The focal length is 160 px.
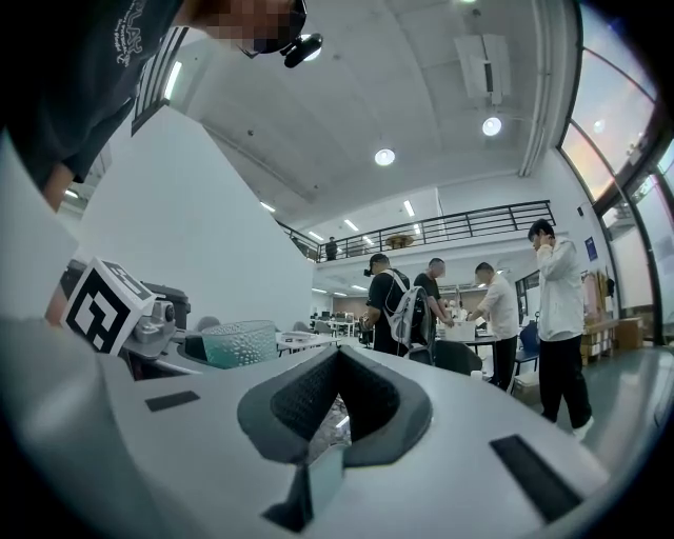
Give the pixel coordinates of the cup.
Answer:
(240,342)

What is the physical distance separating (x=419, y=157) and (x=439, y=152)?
66.1cm

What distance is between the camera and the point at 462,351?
0.94 m

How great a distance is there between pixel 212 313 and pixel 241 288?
1.854 feet

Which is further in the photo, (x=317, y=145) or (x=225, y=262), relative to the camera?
(x=317, y=145)

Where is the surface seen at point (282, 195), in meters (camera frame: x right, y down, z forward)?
(-2.310, -3.031, 6.037)

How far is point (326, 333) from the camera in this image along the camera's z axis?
3.55 m

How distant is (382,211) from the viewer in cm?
652.4

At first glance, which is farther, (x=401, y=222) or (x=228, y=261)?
(x=401, y=222)

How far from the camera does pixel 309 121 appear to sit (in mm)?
3379

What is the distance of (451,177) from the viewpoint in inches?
150.02

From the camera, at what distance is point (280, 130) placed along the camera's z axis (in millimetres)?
3563

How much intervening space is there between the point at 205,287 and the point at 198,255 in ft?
1.46

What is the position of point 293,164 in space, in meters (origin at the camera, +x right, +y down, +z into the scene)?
(-1.548, -3.546, 4.761)

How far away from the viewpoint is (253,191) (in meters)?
5.75

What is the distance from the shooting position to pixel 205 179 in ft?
5.74

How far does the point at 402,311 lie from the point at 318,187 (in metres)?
5.90

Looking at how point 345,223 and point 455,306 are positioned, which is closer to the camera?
point 455,306
